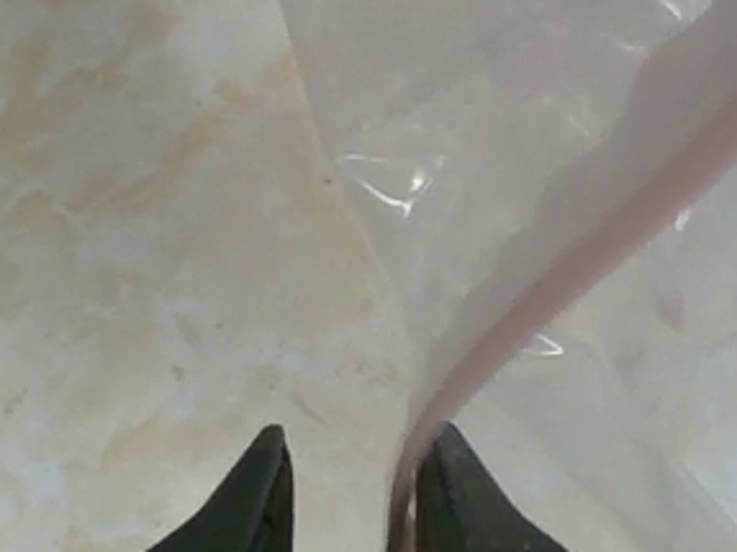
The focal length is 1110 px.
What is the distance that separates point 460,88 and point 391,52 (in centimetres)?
2.3

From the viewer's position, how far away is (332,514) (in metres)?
0.32

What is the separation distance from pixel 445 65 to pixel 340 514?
0.14m

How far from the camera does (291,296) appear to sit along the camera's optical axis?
319 mm

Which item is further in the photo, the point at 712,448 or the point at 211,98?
the point at 712,448

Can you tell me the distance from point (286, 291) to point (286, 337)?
1.3 cm

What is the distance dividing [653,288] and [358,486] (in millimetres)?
108

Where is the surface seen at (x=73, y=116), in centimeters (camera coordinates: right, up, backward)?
(-8.1, 4.4, -30.6)

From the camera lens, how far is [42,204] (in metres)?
0.30

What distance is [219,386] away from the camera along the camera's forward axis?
31.5cm

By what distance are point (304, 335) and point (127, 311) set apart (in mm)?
50

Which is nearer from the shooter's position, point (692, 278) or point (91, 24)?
point (91, 24)

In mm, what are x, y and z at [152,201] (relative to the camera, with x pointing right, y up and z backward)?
(-60, 21, -311)

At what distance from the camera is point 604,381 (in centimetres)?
33.9

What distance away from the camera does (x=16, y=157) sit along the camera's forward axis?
0.995ft

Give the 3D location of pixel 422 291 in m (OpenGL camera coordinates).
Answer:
(0.016, -0.005, -0.326)

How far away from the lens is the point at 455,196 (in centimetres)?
32.9

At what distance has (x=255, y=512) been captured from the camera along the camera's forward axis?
111 millimetres

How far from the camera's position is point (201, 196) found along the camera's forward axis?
313 mm
